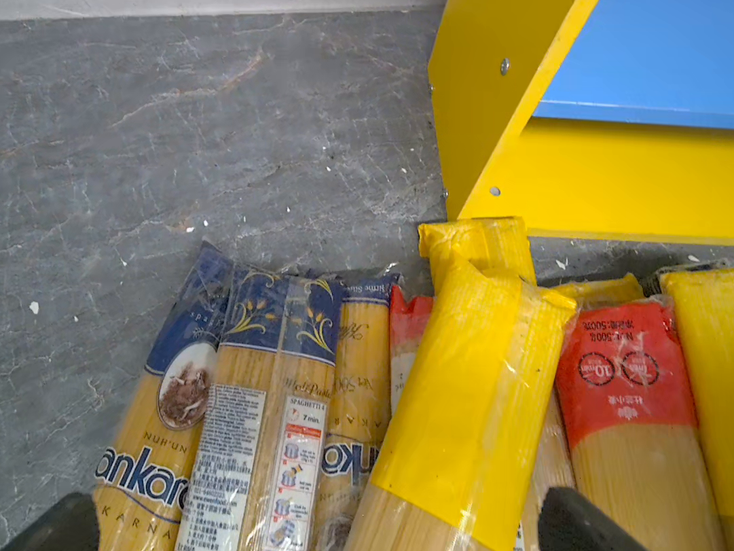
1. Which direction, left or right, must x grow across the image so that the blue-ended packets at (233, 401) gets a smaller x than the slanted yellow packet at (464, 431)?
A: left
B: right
B: right
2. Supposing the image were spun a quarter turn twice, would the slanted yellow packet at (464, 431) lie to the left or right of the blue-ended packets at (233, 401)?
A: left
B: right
A: left
